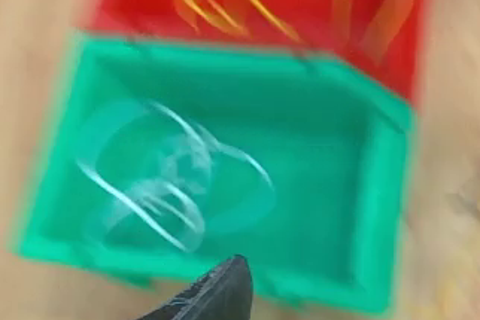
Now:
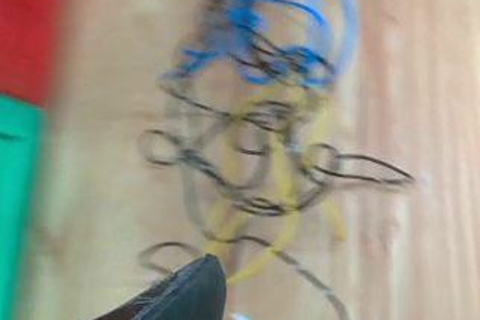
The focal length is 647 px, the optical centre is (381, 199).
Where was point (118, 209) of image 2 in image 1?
[455, 194]
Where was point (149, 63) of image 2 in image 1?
[474, 91]
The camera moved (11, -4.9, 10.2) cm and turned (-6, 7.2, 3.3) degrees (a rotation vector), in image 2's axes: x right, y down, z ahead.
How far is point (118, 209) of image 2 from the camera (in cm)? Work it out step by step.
Match in image 1: (455, 194)
Lens distortion: small
With the camera's turn undone = (455, 194) rotated by (6, -7.2, -3.3) degrees = (371, 124)
Shift in x = 371 − 118 = 253 px
Pixels from centre = 371 − 381 = -10 px
Depth = (focal length × move right − pixels from centre × move ahead) ÷ shift = (647 × 11 − (-10) × 10.2) ÷ 253 = (7117 − (-102)) ÷ 253 = 7219 ÷ 253 = 28.5 cm
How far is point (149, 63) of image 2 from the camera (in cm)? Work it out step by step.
Match in image 1: (474, 91)
Lens distortion: small
With the camera's turn undone = (474, 91) rotated by (6, -7.2, -3.3) degrees = (385, 18)
Shift in x = 385 − 149 = 236 px
Pixels from centre = 385 − 381 = 4 px
Depth = (focal length × move right − pixels from centre × move ahead) ÷ shift = (647 × 11 − 4 × 10.2) ÷ 236 = (7117 − 40.8) ÷ 236 = 7076.2 ÷ 236 = 30.0 cm
